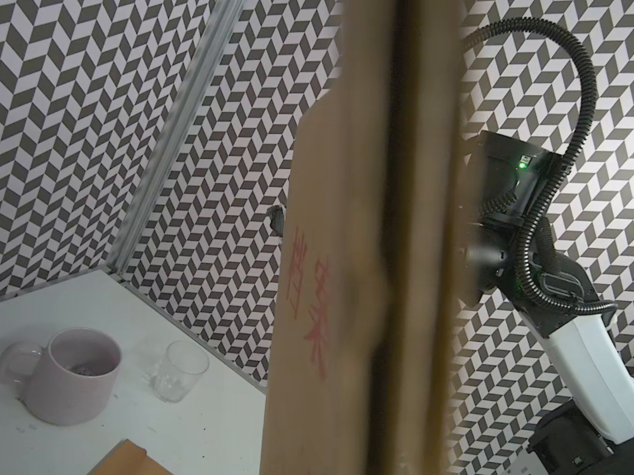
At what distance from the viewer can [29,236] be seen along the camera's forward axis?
602 millimetres

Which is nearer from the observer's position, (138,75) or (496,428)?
(138,75)

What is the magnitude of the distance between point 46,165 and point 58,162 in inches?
0.80

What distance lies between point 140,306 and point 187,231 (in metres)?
0.174

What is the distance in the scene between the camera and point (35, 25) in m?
0.452

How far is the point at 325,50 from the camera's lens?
69.8cm

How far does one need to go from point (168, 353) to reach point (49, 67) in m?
0.402

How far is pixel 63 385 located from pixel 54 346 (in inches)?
2.17

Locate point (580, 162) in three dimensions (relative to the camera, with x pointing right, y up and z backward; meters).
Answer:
(0.448, 0.118, -0.646)

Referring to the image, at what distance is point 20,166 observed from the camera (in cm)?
52.7

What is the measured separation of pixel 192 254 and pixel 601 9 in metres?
0.824

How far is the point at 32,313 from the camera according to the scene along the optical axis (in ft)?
1.965

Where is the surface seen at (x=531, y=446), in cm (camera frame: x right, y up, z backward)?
(24.5, -22.5, -41.0)

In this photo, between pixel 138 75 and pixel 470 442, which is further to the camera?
pixel 470 442

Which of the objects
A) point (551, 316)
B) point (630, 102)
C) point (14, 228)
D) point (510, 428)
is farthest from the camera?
point (510, 428)

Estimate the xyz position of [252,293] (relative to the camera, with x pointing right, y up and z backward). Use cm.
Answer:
(-13.6, -11.9, -80.1)

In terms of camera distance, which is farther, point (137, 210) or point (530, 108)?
point (137, 210)

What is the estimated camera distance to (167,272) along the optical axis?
32.82 inches

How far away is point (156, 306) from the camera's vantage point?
81.0 cm

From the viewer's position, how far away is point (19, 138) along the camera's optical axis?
505 mm

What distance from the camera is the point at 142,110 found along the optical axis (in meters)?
0.674

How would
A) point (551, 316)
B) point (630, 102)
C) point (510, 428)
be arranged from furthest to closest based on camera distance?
point (510, 428) → point (630, 102) → point (551, 316)

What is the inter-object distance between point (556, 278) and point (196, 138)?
0.673 metres
